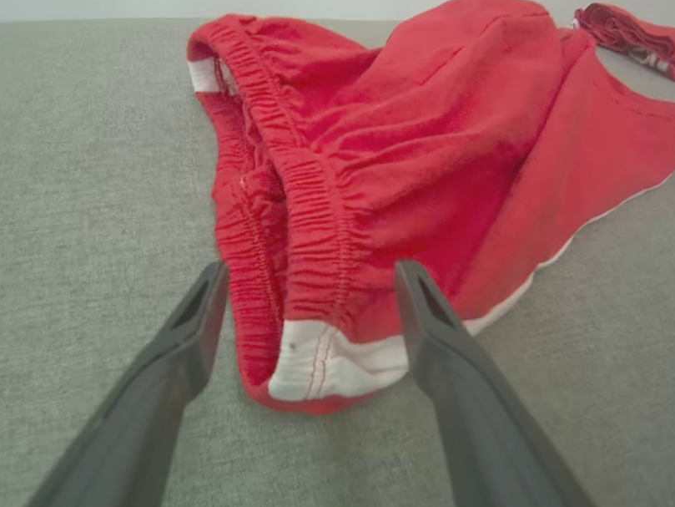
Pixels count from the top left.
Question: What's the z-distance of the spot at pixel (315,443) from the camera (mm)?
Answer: It's roughly 128 millimetres from the lens.

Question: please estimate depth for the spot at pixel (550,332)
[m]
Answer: Roughly 0.173 metres from the viewpoint.

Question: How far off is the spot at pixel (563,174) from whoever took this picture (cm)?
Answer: Around 20.1 centimetres.

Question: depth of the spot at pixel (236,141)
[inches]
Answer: Depth: 7.7 inches.

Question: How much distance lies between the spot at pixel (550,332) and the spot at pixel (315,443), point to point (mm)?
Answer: ~109 millimetres

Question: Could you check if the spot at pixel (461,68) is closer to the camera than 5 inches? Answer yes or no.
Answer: no

